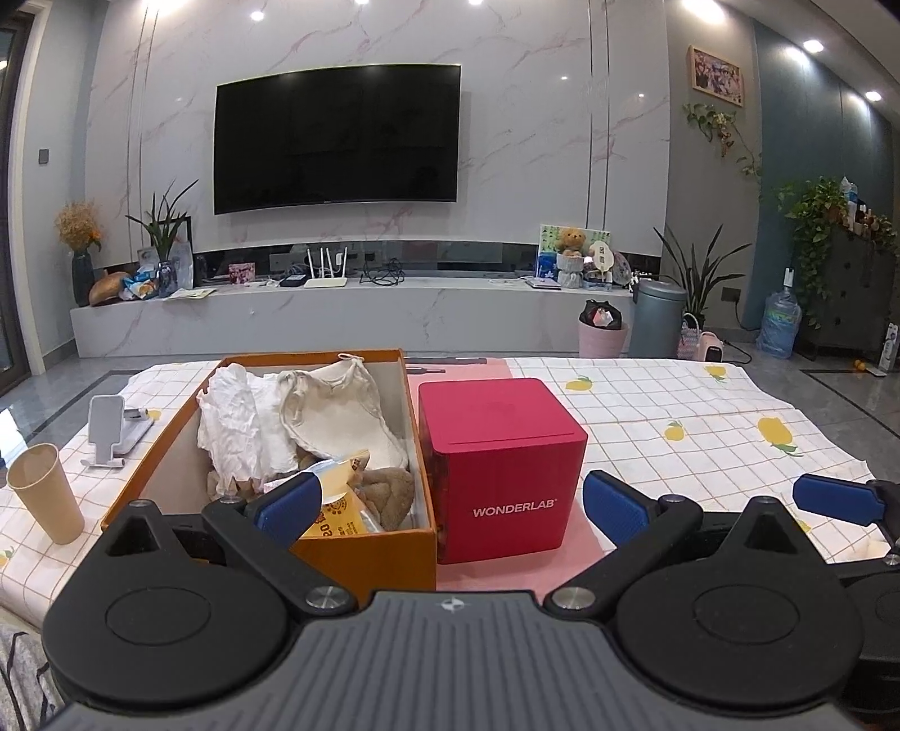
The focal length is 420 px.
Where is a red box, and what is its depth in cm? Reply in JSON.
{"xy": [504, 450], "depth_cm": 28.3}
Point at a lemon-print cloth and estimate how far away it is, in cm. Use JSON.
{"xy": [685, 427], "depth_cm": 53.2}
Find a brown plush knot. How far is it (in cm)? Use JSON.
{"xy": [386, 491], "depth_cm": 33.0}
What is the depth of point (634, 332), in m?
1.828
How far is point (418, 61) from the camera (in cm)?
158.2
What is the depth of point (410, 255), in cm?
198.0
